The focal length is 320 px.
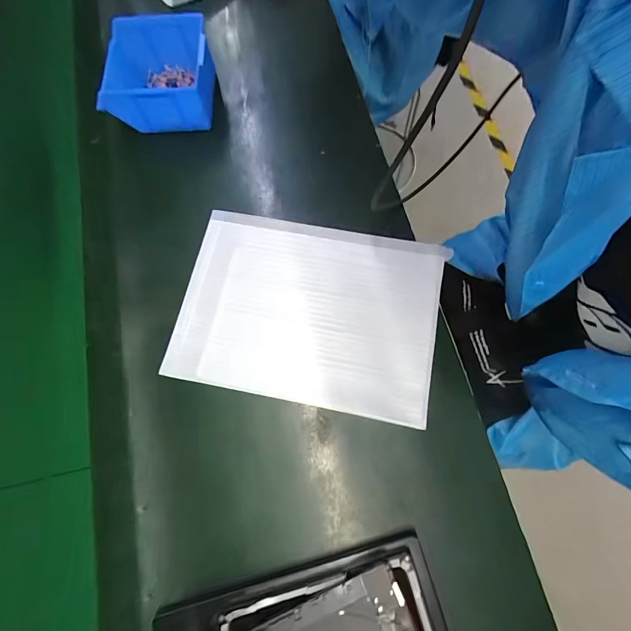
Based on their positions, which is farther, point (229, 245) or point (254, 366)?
point (229, 245)

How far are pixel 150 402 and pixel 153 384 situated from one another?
0.018 metres

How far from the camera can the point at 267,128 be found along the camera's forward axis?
435 millimetres

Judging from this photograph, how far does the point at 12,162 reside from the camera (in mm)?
380

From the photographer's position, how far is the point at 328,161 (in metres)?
0.421

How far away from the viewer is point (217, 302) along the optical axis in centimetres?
36.1

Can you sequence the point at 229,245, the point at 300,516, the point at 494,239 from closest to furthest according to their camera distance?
the point at 300,516 → the point at 229,245 → the point at 494,239

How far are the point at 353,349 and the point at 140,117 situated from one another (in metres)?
0.389

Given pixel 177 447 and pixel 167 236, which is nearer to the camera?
pixel 177 447

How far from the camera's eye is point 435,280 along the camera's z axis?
0.356 metres

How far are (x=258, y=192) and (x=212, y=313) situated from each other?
0.163 m

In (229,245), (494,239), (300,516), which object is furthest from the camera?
(494,239)

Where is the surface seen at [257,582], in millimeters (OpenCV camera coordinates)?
(-52, 237, 282)

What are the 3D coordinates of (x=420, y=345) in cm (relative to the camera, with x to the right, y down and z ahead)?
(11.2, 3.2, 33.8)

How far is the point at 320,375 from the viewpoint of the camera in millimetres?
334

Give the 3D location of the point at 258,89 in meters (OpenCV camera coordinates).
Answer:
(-0.080, -0.316, 0.445)

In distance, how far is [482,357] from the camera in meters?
0.432

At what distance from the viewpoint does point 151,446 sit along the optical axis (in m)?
0.318

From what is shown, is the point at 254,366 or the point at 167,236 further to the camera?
the point at 167,236

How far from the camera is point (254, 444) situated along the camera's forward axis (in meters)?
0.320

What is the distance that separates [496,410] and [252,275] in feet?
1.362

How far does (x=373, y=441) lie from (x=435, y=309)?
155 millimetres

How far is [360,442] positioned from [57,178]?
0.493m
